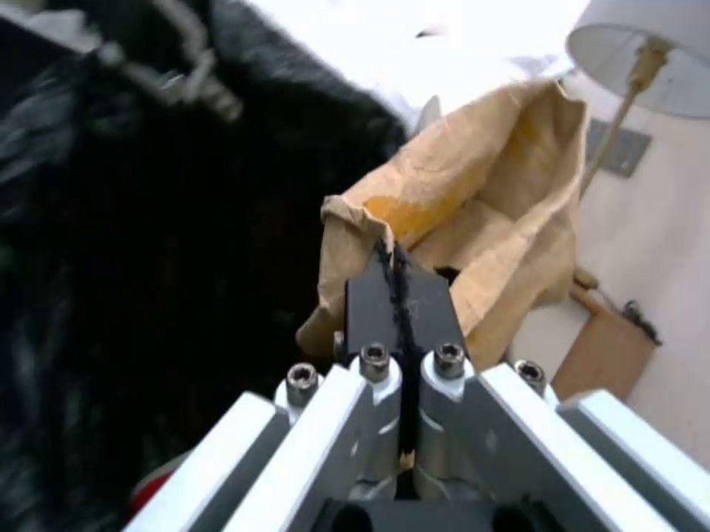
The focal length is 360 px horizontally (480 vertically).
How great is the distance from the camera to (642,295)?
87.1 cm

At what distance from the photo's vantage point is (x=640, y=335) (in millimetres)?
737

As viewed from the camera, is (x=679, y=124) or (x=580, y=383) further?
(x=679, y=124)

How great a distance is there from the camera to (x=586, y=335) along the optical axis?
2.108 feet

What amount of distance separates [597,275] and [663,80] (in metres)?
0.38

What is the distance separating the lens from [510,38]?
3.682 feet

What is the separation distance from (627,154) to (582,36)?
0.940 ft

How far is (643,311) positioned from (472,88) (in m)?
0.60

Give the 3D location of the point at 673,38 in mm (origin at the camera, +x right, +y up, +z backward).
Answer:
(578, 315, -654)

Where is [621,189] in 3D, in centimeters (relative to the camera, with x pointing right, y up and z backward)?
(70.7, 15.7, -95.2)

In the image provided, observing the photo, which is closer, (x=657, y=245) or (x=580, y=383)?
(x=580, y=383)

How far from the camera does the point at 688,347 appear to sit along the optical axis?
2.580 ft

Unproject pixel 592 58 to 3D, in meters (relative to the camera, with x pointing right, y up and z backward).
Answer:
(0.569, 0.380, -0.861)

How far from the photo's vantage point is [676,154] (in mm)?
871

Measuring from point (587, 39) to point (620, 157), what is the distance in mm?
278

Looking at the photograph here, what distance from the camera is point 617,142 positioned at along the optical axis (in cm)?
98.0

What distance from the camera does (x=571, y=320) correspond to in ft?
2.16

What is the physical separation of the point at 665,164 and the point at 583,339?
0.52 m

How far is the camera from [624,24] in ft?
2.30

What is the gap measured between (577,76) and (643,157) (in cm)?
30.0
